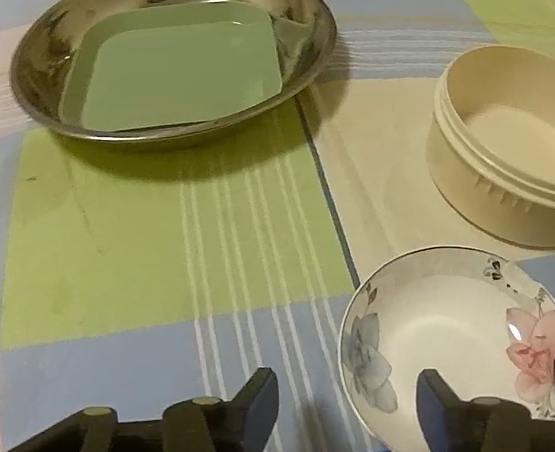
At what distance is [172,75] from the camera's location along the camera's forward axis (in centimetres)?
30.9

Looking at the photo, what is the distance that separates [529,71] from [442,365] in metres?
0.188

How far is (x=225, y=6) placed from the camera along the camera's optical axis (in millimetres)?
346

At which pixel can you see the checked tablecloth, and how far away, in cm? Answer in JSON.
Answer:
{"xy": [95, 234], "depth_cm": 24.2}

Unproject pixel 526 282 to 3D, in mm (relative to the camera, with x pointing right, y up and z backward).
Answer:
(109, -24, -200)

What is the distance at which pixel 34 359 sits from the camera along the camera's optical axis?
20.3 cm

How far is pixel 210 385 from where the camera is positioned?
19.9cm

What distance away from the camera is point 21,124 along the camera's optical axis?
29.1cm

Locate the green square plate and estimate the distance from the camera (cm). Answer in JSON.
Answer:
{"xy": [177, 67], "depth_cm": 31.4}

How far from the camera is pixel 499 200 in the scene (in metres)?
0.216

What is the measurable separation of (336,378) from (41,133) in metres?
0.229

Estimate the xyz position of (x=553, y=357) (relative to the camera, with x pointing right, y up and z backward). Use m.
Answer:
(0.117, -0.056, -0.184)

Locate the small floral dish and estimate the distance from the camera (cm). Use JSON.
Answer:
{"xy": [447, 349], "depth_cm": 20.1}

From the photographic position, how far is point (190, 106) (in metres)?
0.292

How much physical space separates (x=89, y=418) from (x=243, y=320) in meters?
0.129

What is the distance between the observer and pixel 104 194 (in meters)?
0.257

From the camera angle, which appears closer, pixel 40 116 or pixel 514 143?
pixel 40 116

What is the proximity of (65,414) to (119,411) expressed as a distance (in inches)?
0.99

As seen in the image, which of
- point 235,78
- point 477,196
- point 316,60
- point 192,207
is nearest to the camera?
point 477,196
